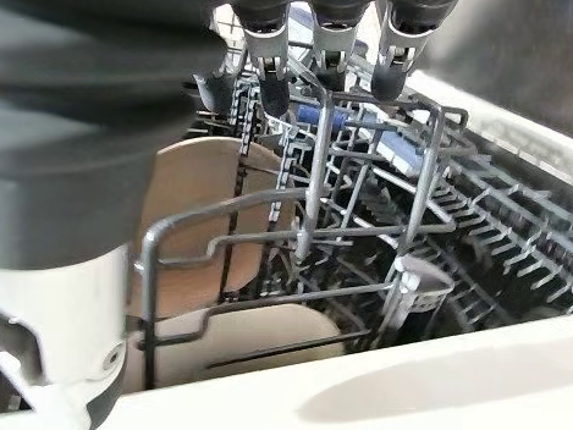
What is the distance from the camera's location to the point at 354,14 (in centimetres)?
12.0

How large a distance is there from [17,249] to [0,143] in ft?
0.07

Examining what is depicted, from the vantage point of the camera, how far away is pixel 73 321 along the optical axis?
75 mm

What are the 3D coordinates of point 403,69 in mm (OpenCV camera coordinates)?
(45, -57, 151)

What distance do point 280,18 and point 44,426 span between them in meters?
0.18

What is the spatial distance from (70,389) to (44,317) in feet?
0.07

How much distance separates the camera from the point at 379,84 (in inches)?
6.54

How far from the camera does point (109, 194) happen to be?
63 mm

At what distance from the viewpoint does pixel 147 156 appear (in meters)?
0.06

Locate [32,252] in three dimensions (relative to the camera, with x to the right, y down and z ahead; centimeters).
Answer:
(-4.1, 0.6, 6.2)

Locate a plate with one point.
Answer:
(196, 229)

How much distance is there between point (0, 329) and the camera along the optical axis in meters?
0.07

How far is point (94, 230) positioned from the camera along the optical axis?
0.07 m

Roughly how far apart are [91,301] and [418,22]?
0.11 metres

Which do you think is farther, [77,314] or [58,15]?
[77,314]

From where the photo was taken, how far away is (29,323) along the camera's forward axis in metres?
0.07

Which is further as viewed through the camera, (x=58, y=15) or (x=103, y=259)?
(x=103, y=259)

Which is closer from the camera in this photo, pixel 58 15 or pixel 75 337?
pixel 58 15
